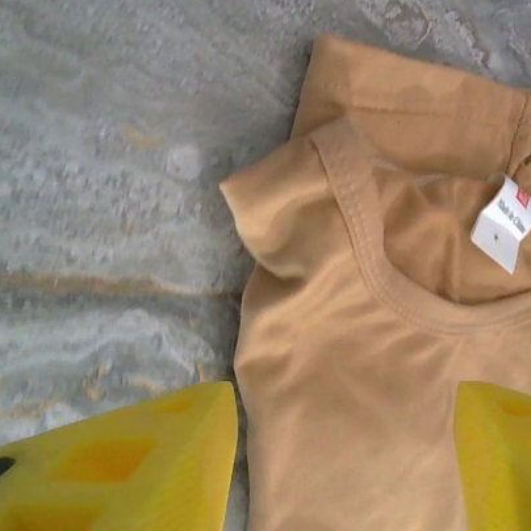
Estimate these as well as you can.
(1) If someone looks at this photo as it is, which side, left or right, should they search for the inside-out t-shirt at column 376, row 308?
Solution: right
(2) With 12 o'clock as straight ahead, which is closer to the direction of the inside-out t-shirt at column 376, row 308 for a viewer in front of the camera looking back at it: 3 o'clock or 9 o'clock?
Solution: 9 o'clock
